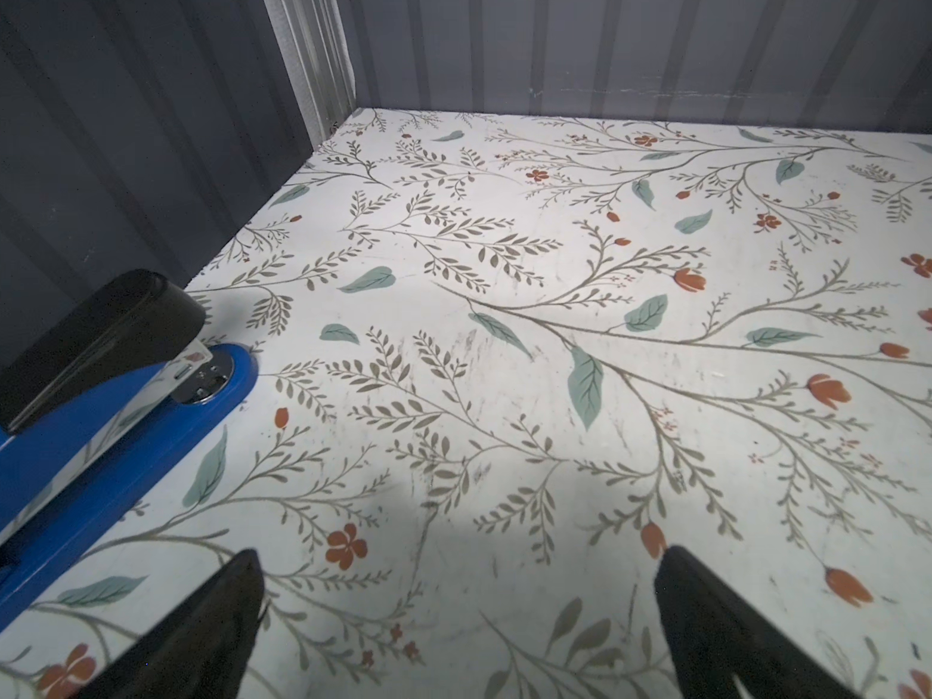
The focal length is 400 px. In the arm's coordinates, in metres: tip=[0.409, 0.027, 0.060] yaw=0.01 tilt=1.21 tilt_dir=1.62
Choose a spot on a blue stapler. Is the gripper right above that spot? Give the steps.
Blue stapler: at (72, 386)
Spot straight below the gripper: (468, 617)
Error right in the picture ~ -0.127 m
Error up in the picture ~ 0.054 m
Picture right, in the arm's axes = (cos(yaw), sin(yaw)) = (cos(0.01), sin(0.01)) = (1.000, 0.010)
Picture up, in the arm's axes = (-sin(yaw), cos(yaw)) = (-0.010, 1.000)
Move = error right * picture right + error up * picture up = -0.127 * (1.000, 0.010) + 0.054 * (-0.010, 1.000) = (-0.128, 0.053) m
Target = tip + move = (0.409, 0.027) + (-0.128, 0.053) = (0.281, 0.080) m
Distance to move = sqrt((-0.128)**2 + 0.053**2) = 0.139 m
Lined up (within 0.02 m)? 0.139 >= 0.02, so no
